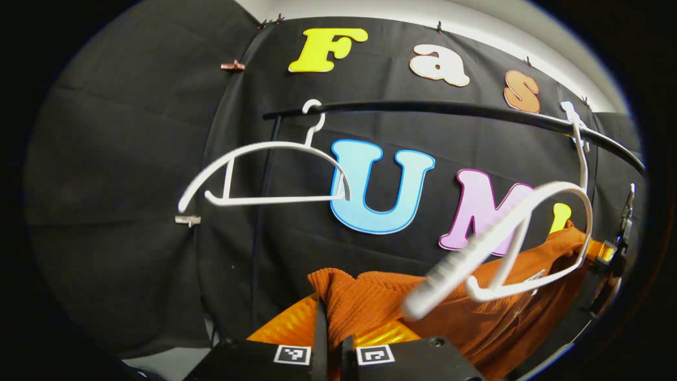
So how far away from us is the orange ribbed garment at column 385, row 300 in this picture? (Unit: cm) 10.1
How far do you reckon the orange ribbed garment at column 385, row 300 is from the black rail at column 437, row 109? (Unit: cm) 21.0
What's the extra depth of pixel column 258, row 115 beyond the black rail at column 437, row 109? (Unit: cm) 47.5
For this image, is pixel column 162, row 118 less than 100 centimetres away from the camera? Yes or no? yes
